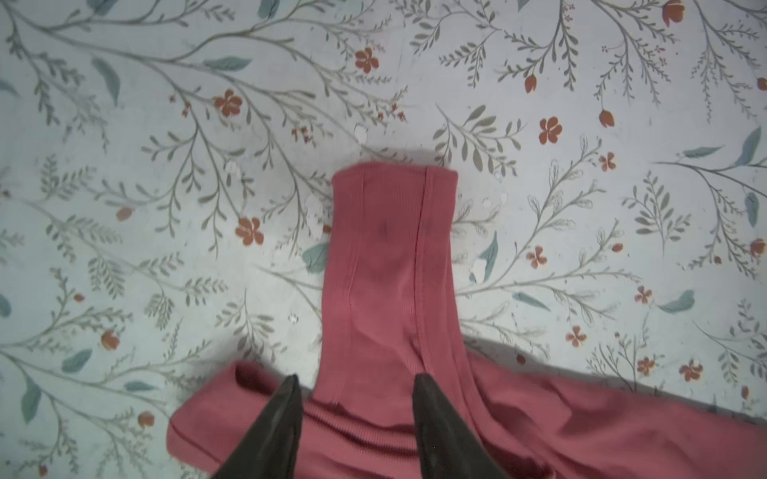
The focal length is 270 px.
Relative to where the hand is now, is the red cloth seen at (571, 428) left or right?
Right.

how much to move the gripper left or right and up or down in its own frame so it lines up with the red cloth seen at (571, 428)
Right: 0.145 m and down: 0.103 m.

